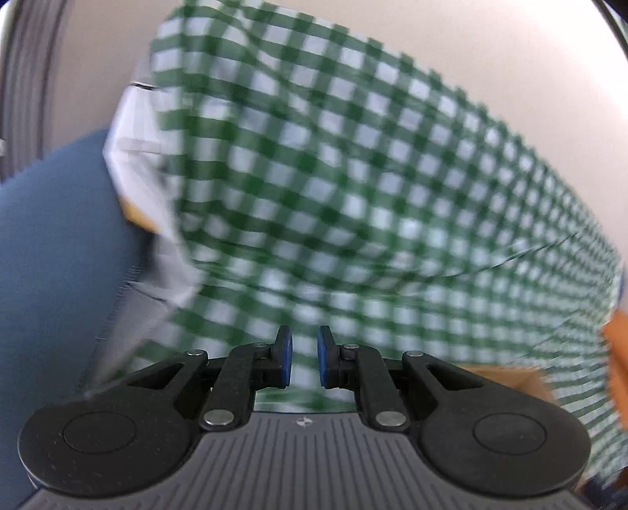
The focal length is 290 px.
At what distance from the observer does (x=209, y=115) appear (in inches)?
13.01

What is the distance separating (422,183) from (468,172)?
10.2 centimetres

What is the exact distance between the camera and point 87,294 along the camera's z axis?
20.8cm

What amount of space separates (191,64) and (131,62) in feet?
1.053

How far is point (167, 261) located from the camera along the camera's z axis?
30.9cm

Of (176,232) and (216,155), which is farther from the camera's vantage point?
(216,155)

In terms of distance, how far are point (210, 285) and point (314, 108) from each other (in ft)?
0.974

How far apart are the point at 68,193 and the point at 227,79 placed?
239 mm

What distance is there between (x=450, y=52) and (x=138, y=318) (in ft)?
2.271

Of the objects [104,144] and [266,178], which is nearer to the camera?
[104,144]

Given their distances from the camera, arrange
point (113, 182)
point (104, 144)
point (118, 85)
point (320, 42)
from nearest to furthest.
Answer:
point (113, 182) → point (104, 144) → point (320, 42) → point (118, 85)

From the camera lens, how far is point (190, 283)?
32.3 cm

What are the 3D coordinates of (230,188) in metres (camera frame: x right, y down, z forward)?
(-0.108, -0.105, 0.396)

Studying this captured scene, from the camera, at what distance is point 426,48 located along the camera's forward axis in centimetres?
41.9

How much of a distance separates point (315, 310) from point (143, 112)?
14.86 inches

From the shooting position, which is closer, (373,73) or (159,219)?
(159,219)

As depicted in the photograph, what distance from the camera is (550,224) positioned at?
53.2 centimetres

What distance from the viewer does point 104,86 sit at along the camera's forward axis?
0.453m

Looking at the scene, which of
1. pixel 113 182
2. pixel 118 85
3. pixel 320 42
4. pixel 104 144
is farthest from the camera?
pixel 118 85

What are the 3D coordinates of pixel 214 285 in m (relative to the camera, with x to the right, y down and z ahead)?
(-0.131, 0.033, 0.401)

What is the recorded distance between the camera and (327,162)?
386mm

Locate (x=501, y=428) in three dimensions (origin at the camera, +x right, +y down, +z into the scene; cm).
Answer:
(4.5, 3.8, 4.8)

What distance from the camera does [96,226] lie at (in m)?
0.228
